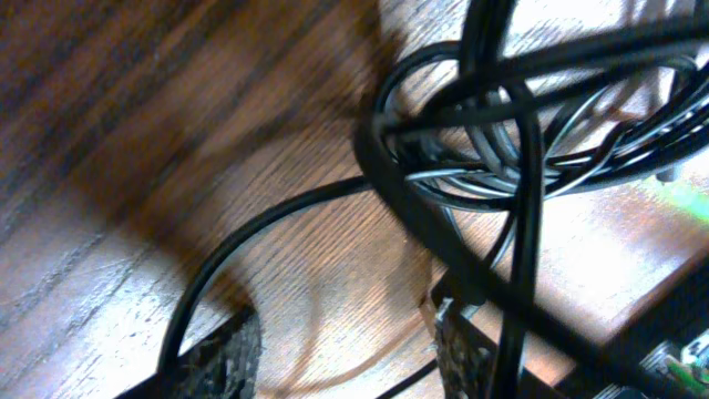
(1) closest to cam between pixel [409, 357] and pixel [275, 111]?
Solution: pixel [275, 111]
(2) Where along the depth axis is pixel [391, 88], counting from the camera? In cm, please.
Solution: about 7.4 centimetres
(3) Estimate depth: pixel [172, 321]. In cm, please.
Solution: about 8.3 centimetres
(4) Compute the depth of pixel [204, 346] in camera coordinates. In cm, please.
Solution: about 7.0 centimetres
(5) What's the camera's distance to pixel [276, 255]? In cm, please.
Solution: about 8.7 centimetres
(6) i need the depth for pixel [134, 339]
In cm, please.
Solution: about 8.3 centimetres
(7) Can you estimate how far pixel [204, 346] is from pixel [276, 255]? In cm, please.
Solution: about 2.5 centimetres
